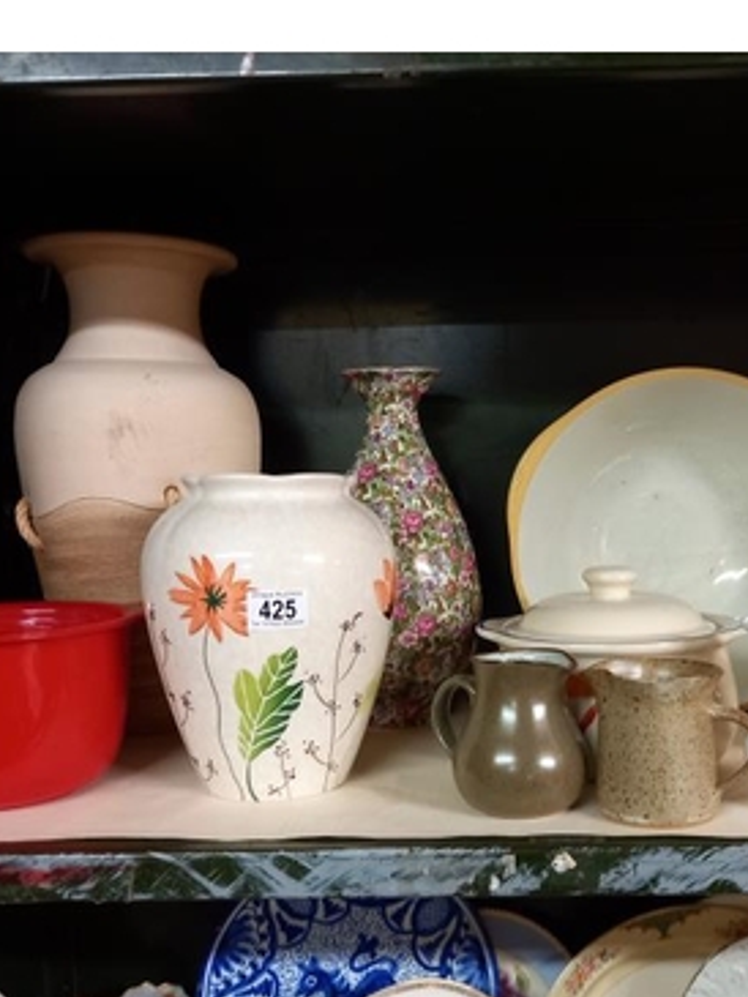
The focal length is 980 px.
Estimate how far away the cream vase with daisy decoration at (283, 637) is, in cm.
68.9
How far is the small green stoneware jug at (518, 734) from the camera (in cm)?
66.8
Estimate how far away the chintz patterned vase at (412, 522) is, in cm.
87.2
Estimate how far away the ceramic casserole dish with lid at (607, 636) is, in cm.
73.7
